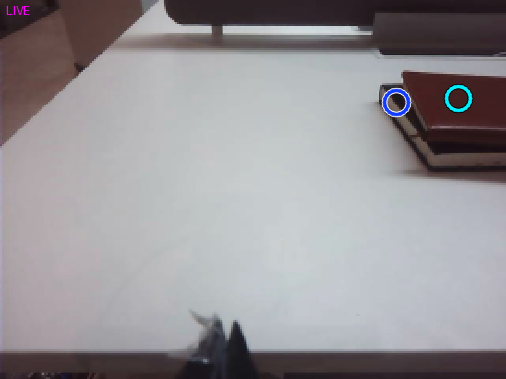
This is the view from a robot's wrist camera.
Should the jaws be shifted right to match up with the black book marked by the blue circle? yep
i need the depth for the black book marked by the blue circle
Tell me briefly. 17.7 inches, roughly.
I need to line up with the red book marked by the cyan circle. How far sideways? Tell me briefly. 8.9 inches to the right.
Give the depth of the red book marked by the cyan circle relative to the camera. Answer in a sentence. The camera is 15.7 inches from the red book marked by the cyan circle.
